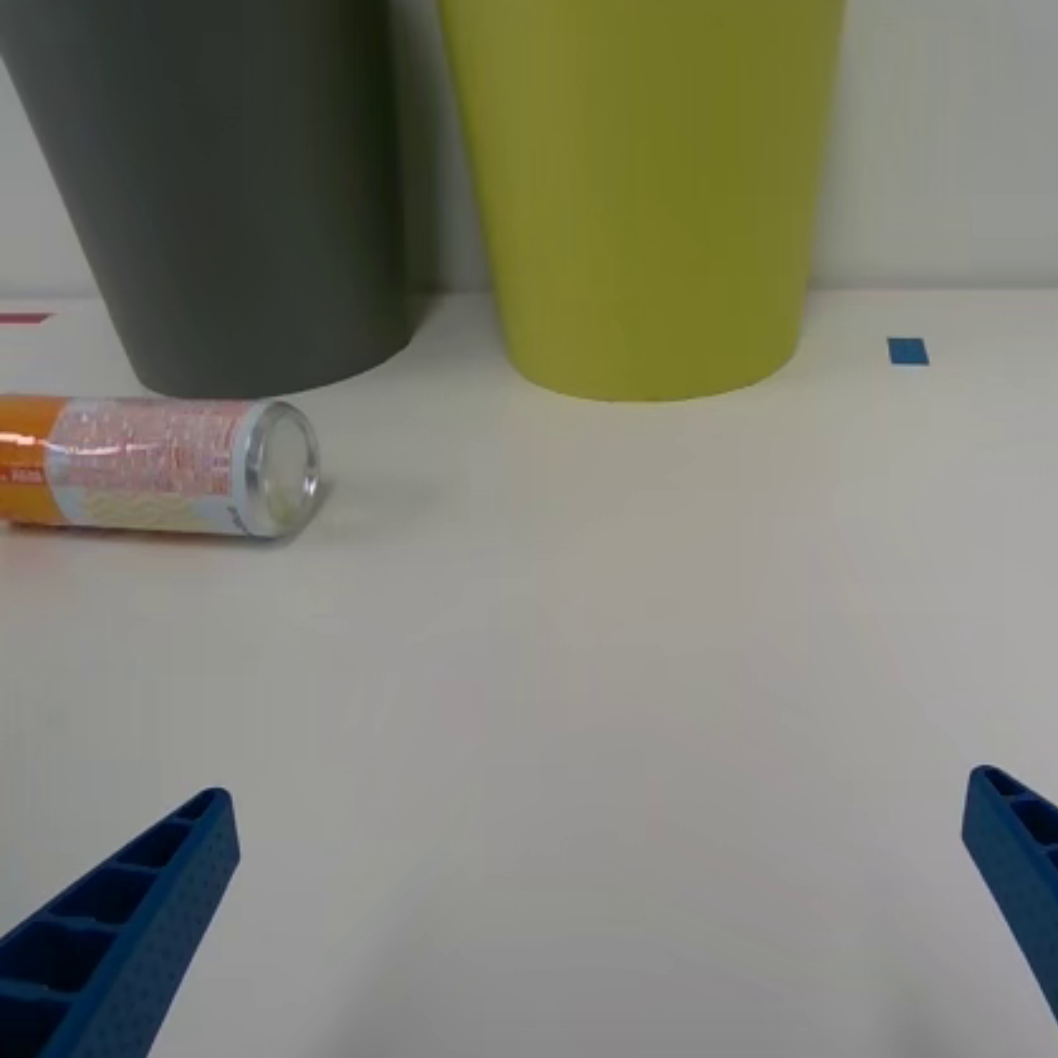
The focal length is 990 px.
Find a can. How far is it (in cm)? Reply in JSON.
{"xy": [160, 468], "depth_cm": 36.4}
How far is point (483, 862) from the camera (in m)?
0.248
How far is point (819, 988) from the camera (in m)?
0.214
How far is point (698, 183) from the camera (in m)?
0.424
